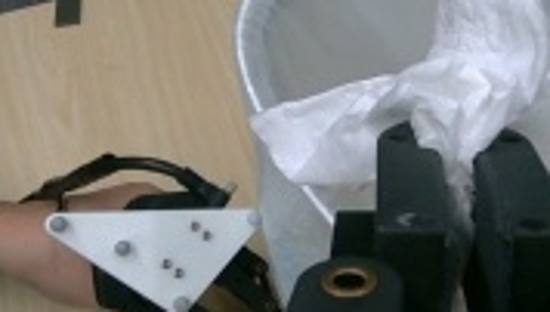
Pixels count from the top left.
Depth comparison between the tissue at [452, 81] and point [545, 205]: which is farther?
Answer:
the tissue at [452, 81]
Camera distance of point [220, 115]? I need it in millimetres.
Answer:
approx. 538 millimetres
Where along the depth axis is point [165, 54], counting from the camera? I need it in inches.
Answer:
approx. 22.8 inches
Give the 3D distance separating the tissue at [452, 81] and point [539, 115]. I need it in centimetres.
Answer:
approx. 1.6 centimetres
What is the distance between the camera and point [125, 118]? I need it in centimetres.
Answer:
approx. 54.4 centimetres
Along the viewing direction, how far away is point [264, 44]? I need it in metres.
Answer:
approx. 0.257 metres
